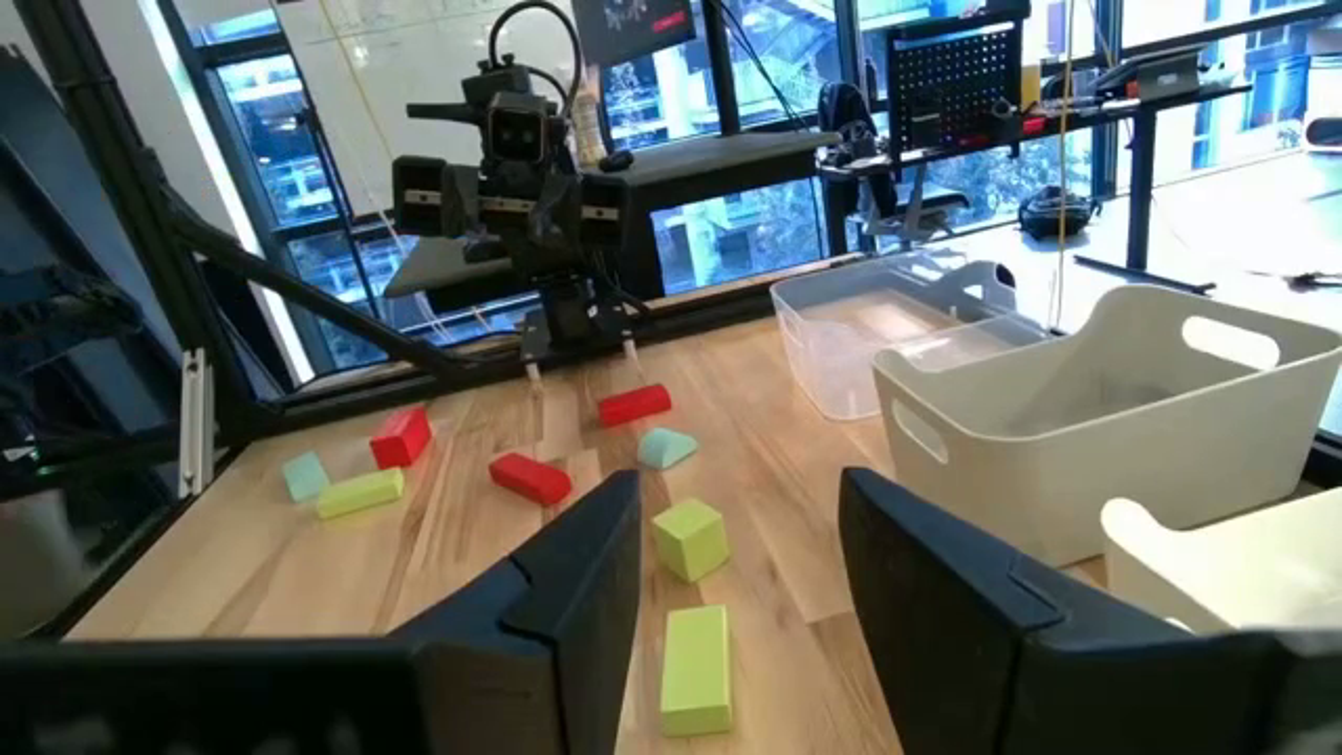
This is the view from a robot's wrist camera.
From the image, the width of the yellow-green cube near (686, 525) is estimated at 4 cm.
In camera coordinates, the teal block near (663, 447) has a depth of 51 cm.
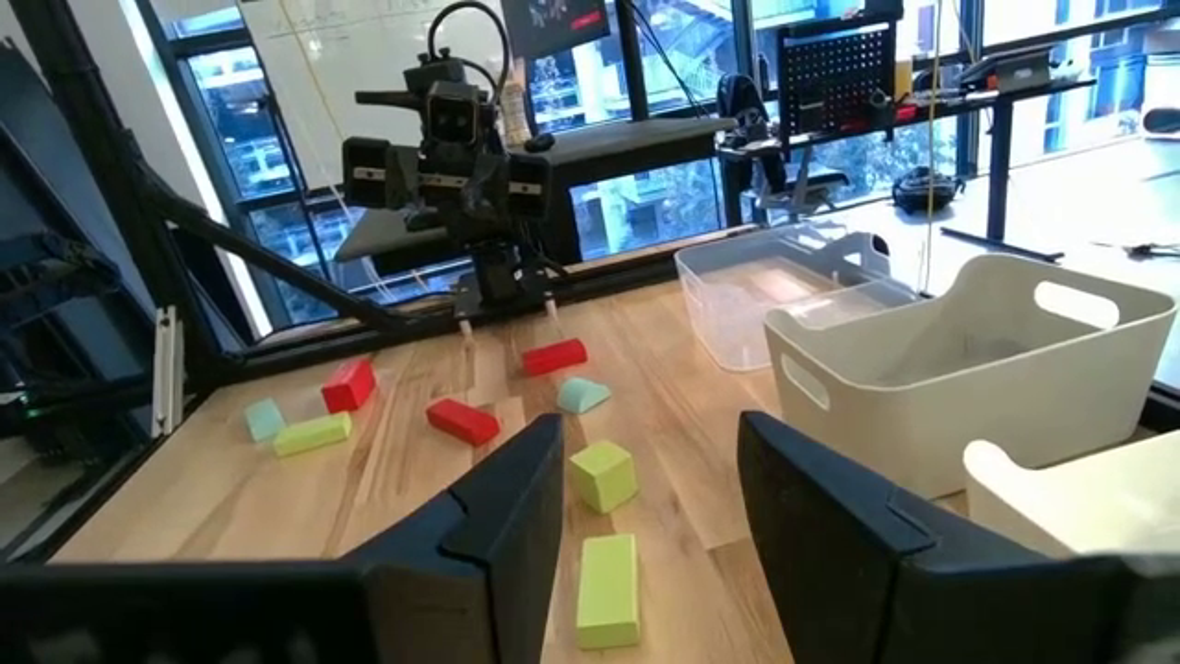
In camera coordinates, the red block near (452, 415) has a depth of 51 cm.
